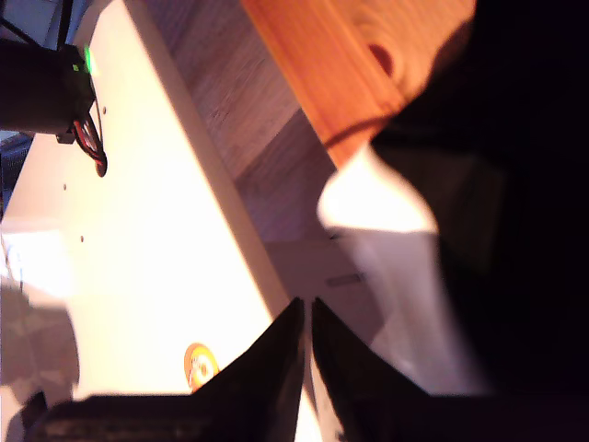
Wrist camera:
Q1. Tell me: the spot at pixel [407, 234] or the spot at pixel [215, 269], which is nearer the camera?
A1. spot at pixel [407, 234]

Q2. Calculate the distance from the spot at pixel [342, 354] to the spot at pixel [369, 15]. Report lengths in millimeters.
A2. 145

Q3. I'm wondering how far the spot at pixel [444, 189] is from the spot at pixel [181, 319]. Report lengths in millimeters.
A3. 184

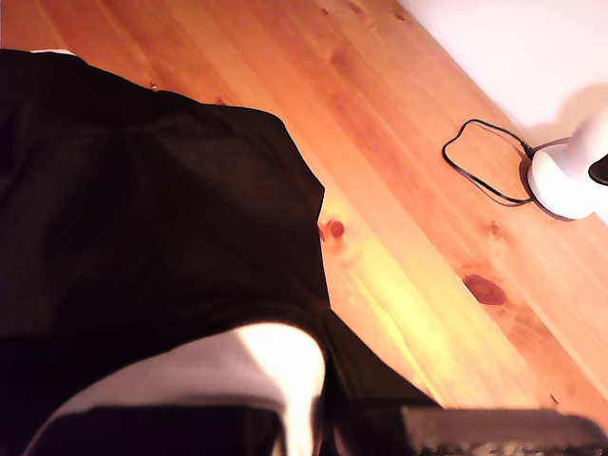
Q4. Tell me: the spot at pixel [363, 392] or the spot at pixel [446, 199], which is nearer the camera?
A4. spot at pixel [363, 392]

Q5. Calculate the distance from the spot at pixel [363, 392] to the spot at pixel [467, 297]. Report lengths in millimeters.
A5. 308

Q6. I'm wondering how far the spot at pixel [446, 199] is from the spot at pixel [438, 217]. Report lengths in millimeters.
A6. 28

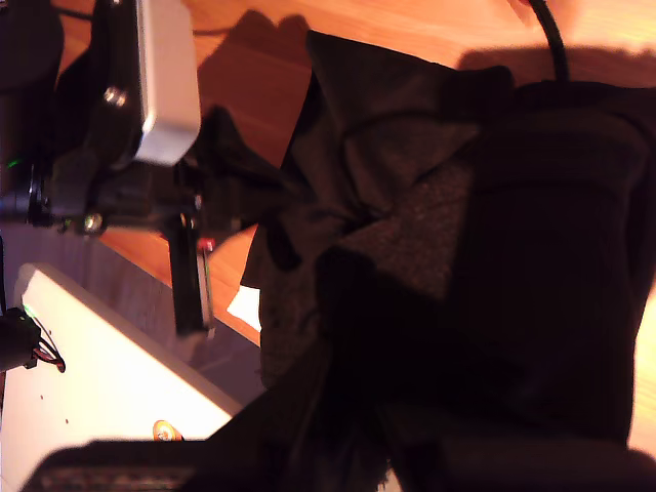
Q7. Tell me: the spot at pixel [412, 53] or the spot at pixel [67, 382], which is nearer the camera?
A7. spot at pixel [412, 53]

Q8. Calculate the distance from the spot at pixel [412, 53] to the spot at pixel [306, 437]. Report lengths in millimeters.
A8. 267

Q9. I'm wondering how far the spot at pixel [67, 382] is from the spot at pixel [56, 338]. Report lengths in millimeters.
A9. 52

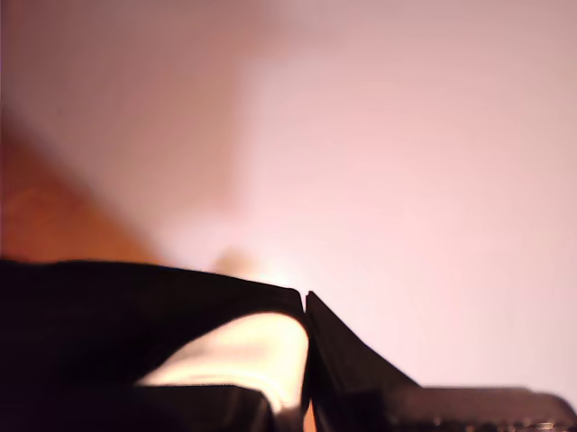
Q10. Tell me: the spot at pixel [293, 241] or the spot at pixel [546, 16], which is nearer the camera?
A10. spot at pixel [546, 16]

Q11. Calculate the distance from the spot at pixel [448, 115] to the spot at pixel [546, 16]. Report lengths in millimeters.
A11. 115

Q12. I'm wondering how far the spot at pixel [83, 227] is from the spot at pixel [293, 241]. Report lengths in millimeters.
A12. 312

